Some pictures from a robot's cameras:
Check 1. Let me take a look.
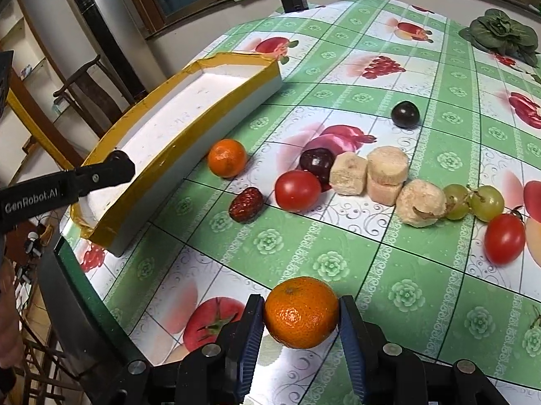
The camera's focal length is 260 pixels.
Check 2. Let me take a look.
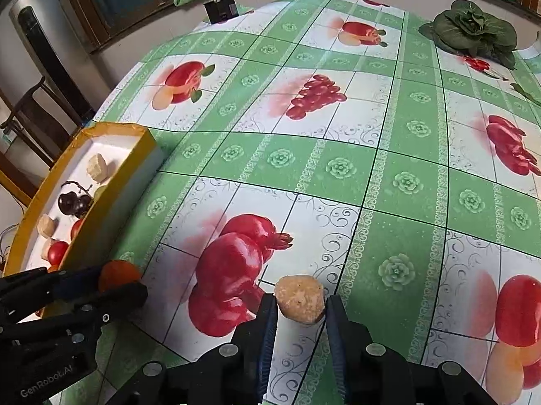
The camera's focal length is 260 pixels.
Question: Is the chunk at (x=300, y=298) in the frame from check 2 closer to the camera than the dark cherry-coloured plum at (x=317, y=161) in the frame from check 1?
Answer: Yes.

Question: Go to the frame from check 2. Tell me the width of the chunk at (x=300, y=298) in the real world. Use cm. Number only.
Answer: 2.2

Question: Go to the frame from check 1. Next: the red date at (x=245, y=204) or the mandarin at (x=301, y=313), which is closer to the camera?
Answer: mandarin

